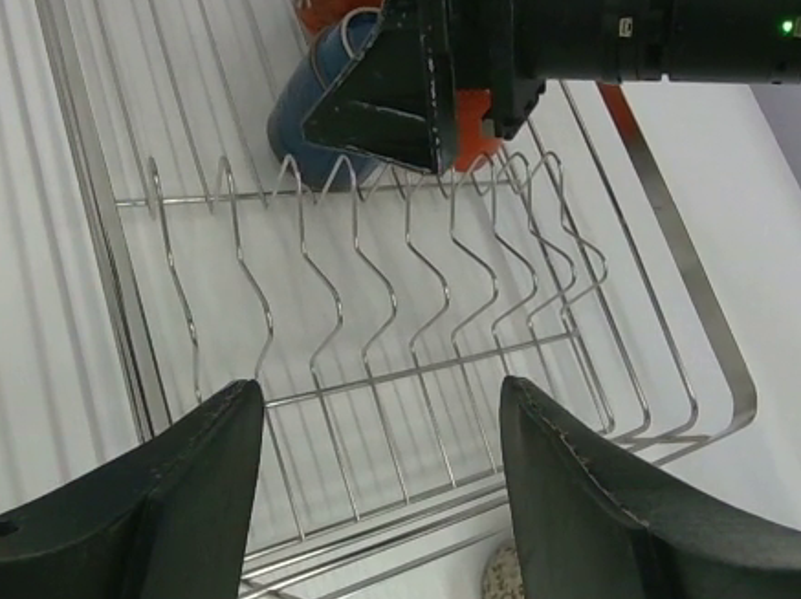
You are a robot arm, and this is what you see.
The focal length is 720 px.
- If the hand keeps moving straight where it points, how far until the fingertips are level with the dark blue cup located at (341, 39)?
- That'd be 22.9 centimeters.
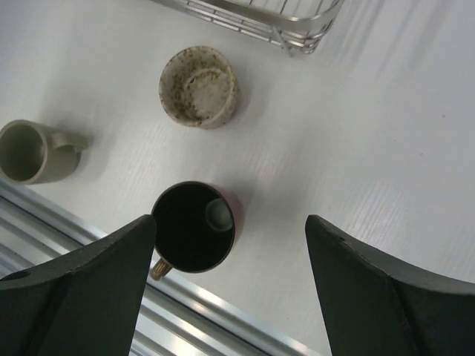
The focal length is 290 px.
- If the hand keeps moving straight where it points, how far until the fingertips are level with the dark cup located at (198, 216)?
- That'd be 7.2 centimeters.
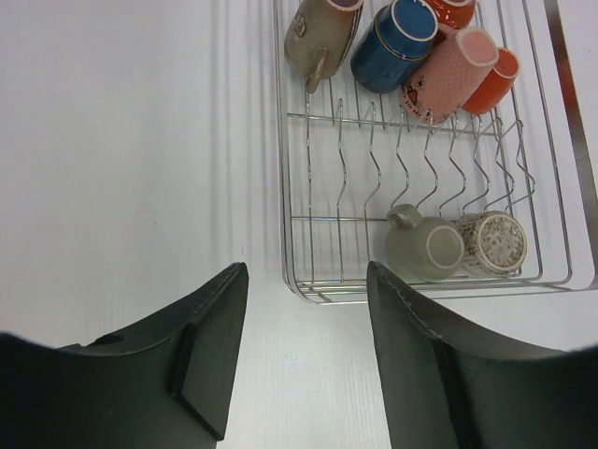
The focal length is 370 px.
- If the hand keeps moving straight where it points, how far until the fingertips are level with the dark blue cup located at (395, 46)?
- That'd be 26.9 centimeters.
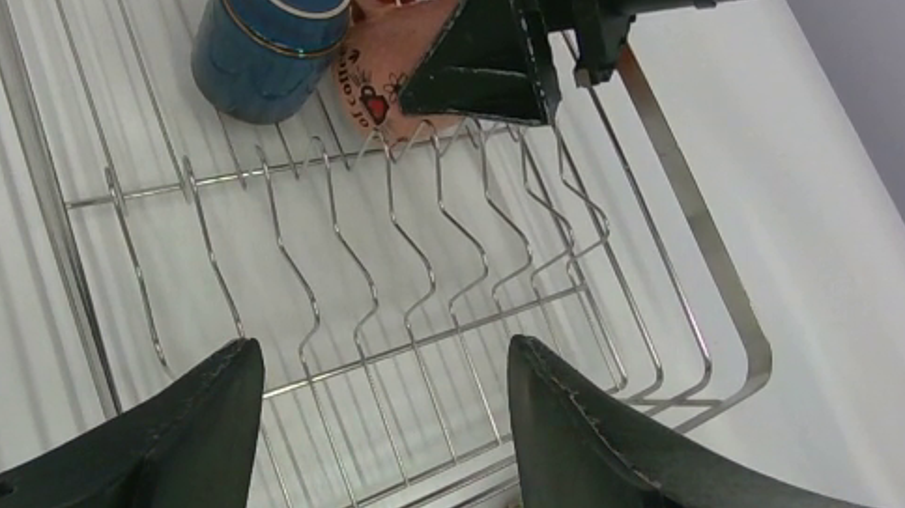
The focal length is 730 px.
- If the hand keeps moving straight where it points, how far until the fingertips are level with the blue cup located at (279, 8)?
- That'd be 20.3 centimeters.
